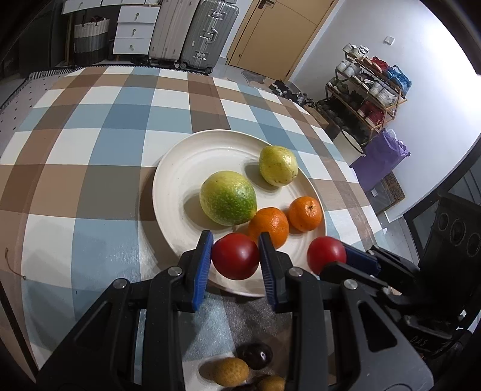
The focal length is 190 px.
Prompt: Compared to the red tomato located at <235, 256>, is the white plate located at <177, 180> down or up on screen?
Response: up

Prompt: Direction check: does moving the white plate located at <177, 180> to the yellow lemon-ish fruit located at <278, 165> mean going left or right in the image?
Response: right

Prompt: Please state how far the big green-yellow citrus located at <228, 202> has to travel left/right, up/down and forward/back, in directions relative to the camera, to get to the yellow lemon-ish fruit located at <278, 165>.
Response: 5.5 centimetres to the right; 3.7 centimetres up; 5.9 centimetres forward

Prompt: Is the white plate located at <177, 180> supposed to come closer to the camera or go farther from the camera to get to the red tomato located at <235, 256>?
Response: closer

Prompt: Is the big green-yellow citrus located at <228, 202> under 7 centimetres wide?
Response: yes

Prompt: Does the yellow lemon-ish fruit located at <278, 165> come in wider than 8 centimetres?
Response: no

